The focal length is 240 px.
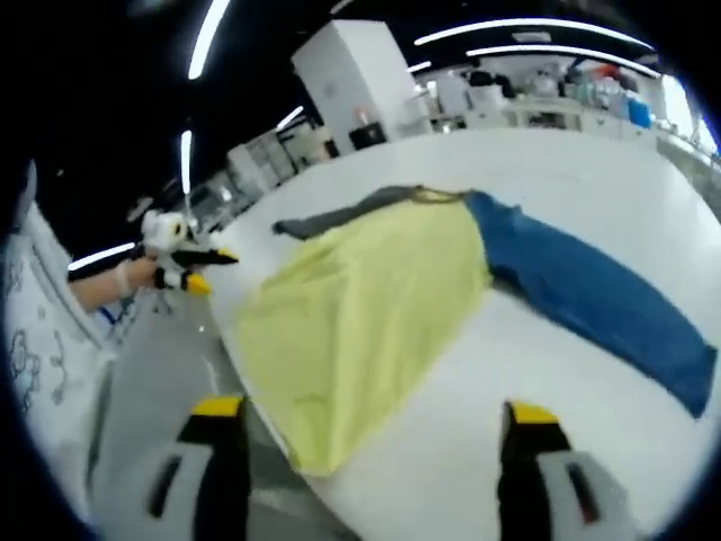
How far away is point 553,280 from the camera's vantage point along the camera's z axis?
0.183 meters

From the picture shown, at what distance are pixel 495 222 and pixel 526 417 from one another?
26.6cm

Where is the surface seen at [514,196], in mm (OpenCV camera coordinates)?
(236, -155, 315)

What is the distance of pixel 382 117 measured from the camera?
2220 mm

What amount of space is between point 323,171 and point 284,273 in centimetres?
100.7

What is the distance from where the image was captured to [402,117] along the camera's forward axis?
2.363m

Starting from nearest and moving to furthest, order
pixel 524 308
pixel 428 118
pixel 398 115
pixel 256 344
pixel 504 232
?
pixel 524 308
pixel 504 232
pixel 256 344
pixel 428 118
pixel 398 115

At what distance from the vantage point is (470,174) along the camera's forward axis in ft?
1.431

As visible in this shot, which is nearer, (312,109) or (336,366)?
(336,366)

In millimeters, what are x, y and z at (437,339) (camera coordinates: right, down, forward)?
(57, 42, 194)

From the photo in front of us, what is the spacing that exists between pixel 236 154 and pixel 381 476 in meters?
6.280

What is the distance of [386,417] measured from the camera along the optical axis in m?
0.162

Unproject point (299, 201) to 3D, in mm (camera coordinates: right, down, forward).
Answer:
(-277, -349, 843)

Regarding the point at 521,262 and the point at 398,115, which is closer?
the point at 521,262

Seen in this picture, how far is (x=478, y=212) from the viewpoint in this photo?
306 millimetres

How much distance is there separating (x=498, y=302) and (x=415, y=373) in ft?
0.333

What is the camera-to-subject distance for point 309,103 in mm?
2508

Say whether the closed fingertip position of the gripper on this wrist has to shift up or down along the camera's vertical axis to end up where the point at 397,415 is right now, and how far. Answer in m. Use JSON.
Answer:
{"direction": "down", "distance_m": 0.039}

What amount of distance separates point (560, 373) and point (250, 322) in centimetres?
40.0

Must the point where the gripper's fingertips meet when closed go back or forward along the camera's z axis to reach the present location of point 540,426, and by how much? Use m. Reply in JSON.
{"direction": "back", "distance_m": 0.061}

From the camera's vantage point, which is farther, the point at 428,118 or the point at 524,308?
the point at 428,118

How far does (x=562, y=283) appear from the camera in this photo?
175 mm

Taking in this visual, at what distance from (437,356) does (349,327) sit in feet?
0.327

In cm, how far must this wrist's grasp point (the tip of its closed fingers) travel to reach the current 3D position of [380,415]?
5.5

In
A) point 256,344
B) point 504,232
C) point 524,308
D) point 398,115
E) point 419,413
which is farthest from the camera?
point 398,115

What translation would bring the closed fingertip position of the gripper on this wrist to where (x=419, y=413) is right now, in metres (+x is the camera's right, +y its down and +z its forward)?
(0.025, 0.035, 0.030)

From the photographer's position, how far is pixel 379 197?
480mm
